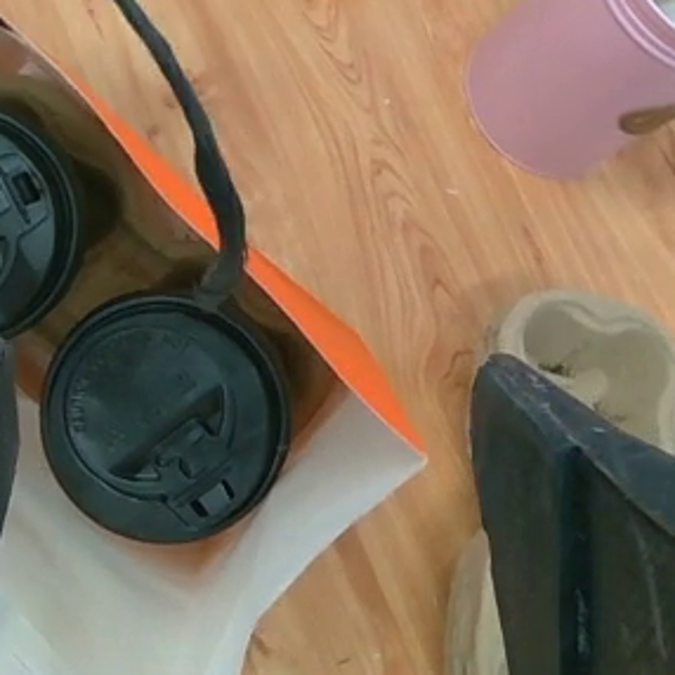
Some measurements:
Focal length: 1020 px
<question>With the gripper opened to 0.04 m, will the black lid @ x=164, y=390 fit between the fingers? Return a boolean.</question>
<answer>false</answer>
